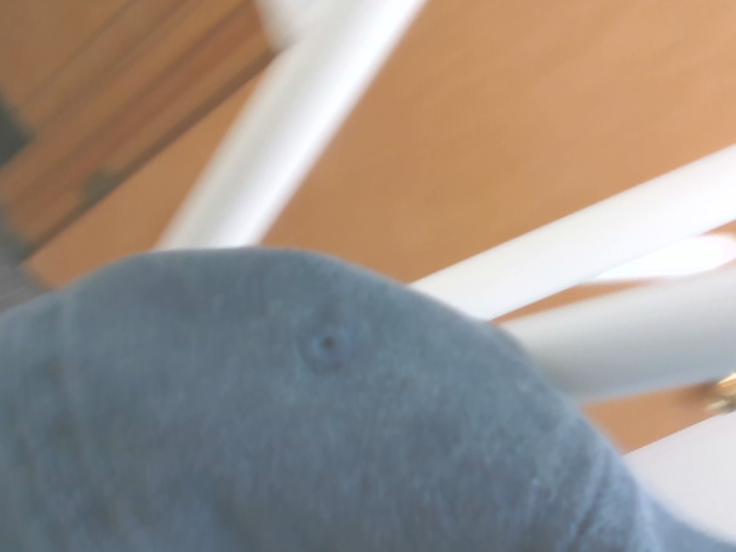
Prompt: What's the depth to the spot at pixel (x=50, y=33)? No need to be exact.
Response: 7 feet.

Prompt: Given the spot at pixel (x=172, y=183) and the spot at pixel (x=530, y=28), return the one closer to the camera.
Response: The spot at pixel (x=530, y=28).

Prompt: So how far away from us is the spot at pixel (x=523, y=210) in this picture? No need to be exact.
Response: 5 feet.

Prompt: Tell me how far it is between the spot at pixel (x=530, y=28) and the spot at pixel (x=523, y=210). No need to be exact.
Response: 1 foot.

